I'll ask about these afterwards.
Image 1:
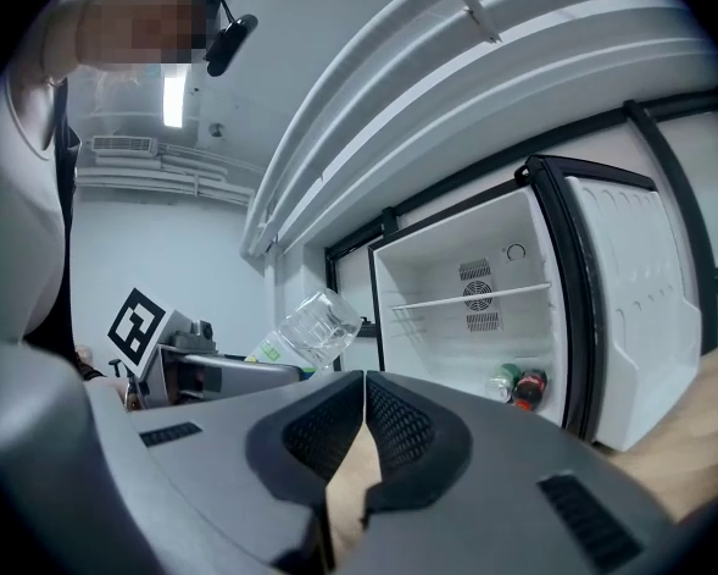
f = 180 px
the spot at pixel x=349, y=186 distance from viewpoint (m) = 1.28
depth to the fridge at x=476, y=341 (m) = 0.45
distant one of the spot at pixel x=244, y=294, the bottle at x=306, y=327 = spot at pixel x=244, y=294
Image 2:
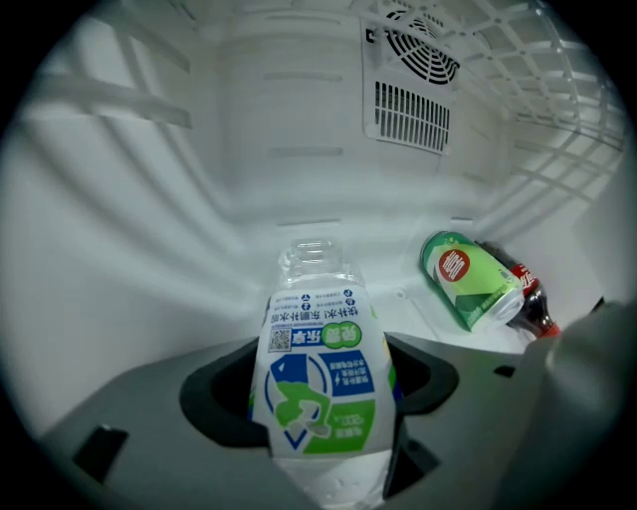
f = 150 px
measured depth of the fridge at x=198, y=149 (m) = 0.07
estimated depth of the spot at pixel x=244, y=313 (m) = 0.13
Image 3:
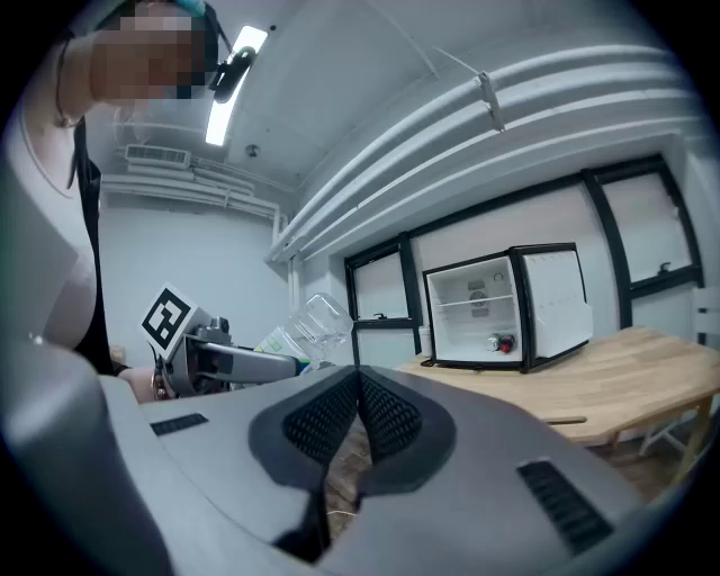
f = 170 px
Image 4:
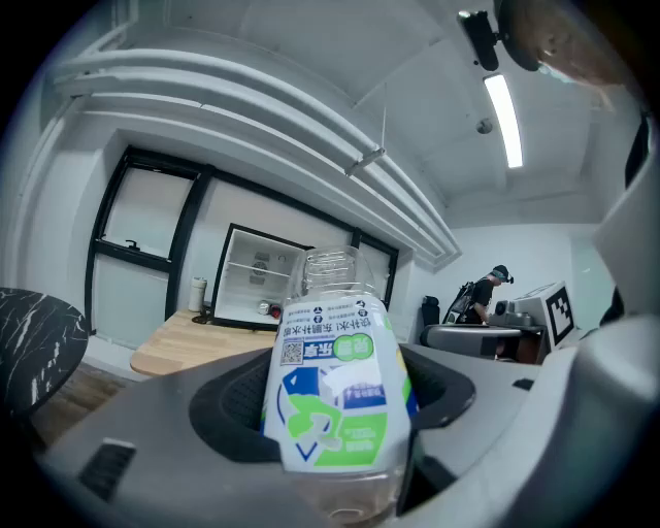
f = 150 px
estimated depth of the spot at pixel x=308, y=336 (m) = 0.09
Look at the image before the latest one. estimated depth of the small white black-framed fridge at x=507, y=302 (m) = 0.68
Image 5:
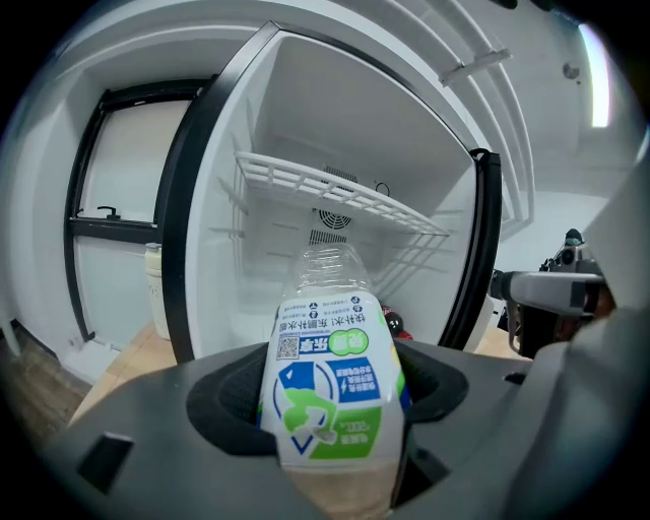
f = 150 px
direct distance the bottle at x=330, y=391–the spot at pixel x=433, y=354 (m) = 0.06
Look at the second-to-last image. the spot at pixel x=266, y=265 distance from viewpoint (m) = 0.91
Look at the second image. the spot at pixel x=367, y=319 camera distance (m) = 0.08
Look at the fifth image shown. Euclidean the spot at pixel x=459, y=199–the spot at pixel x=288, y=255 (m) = 0.36
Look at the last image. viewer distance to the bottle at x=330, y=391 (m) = 0.06
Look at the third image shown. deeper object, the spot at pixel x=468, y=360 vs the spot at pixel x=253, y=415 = spot at pixel x=468, y=360
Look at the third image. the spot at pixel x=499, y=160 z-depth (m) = 0.79
